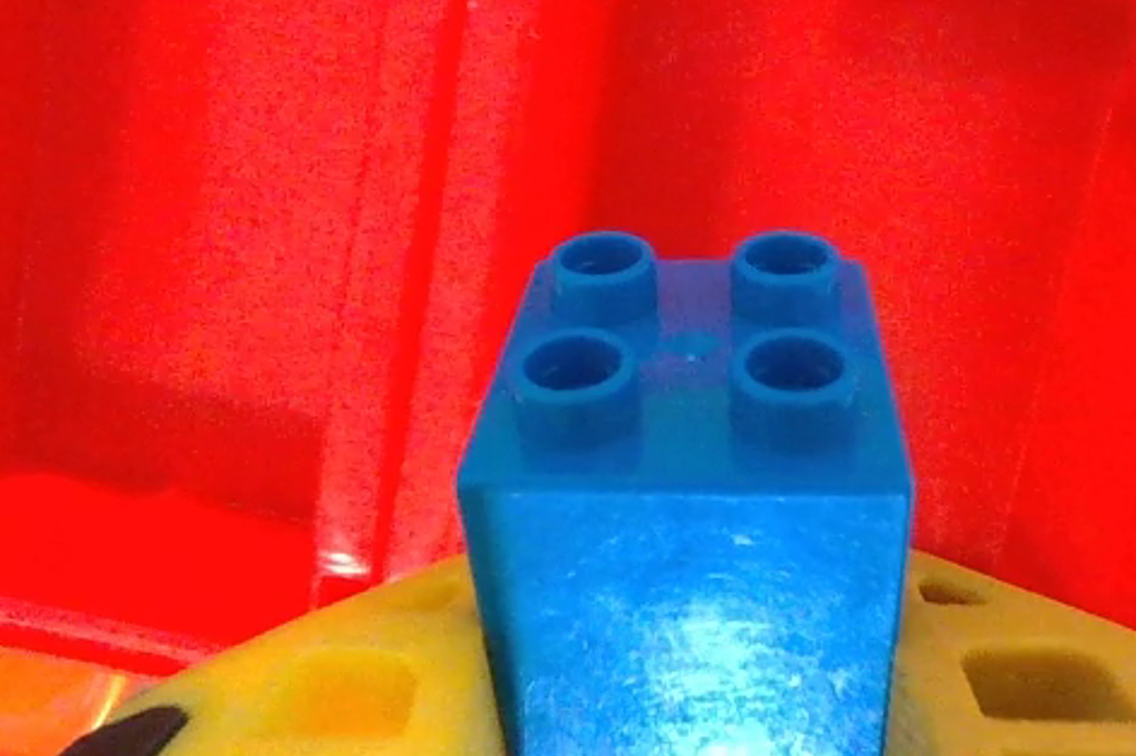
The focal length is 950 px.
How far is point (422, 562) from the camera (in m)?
0.126
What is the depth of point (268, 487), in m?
0.209
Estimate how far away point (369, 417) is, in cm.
12.5
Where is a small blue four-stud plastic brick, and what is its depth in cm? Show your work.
Pixel: (684, 487)
Edges: (465, 524), (908, 524)
Size in the image = 908 - 465 = 443 px
Physical size ≈ 3.0 cm
Depth = focal length * physical size / size in the image = 950 * 3.0 / 443 = 6.4 cm
